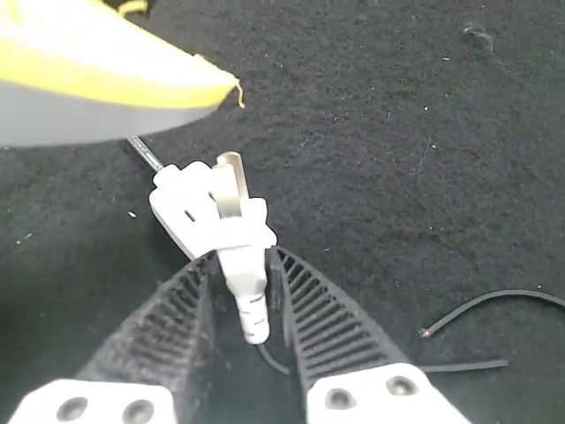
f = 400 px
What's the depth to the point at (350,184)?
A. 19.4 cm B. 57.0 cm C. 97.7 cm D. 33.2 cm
A. 19.4 cm
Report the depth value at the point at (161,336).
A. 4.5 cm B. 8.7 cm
B. 8.7 cm
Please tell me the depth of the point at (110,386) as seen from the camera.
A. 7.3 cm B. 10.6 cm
A. 7.3 cm
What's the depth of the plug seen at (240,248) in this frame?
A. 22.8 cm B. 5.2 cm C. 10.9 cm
C. 10.9 cm
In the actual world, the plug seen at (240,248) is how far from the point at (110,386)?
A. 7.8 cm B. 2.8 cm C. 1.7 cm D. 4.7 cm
D. 4.7 cm
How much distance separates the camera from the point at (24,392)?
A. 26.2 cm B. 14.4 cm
B. 14.4 cm
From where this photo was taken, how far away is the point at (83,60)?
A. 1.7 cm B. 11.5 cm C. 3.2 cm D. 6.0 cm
D. 6.0 cm
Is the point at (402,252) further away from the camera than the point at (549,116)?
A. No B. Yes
A. No
